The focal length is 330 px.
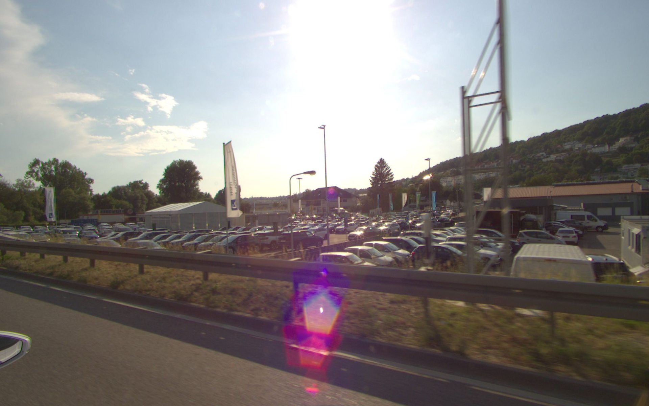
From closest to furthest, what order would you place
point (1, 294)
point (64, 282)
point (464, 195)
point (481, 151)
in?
point (464, 195), point (481, 151), point (1, 294), point (64, 282)

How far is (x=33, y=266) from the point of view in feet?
27.4

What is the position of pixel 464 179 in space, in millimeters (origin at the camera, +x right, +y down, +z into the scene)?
(2004, -408, 4754)

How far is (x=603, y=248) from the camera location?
2863 centimetres

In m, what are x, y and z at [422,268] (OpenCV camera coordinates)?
(1.96, 1.15, 6.67)

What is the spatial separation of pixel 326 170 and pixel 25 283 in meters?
22.6

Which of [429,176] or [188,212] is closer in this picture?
[429,176]

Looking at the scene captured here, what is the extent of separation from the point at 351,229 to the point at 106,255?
151ft

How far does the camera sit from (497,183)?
4540mm

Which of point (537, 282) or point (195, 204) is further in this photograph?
point (195, 204)

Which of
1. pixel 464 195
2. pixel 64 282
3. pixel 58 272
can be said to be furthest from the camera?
pixel 58 272

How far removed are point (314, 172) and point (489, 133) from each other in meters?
13.2

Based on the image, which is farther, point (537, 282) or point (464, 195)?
point (537, 282)

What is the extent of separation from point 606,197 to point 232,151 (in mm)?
84674

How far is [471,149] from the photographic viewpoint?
206 inches

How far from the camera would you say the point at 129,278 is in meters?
6.76

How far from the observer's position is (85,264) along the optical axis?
27.8 ft

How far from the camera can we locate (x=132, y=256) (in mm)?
6759

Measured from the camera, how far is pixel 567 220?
4284 cm

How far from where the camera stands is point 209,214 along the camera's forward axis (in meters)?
58.0

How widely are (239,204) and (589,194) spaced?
83.6 m

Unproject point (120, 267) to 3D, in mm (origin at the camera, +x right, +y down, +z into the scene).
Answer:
(-4803, 1325, 7814)

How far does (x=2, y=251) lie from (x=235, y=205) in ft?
32.1
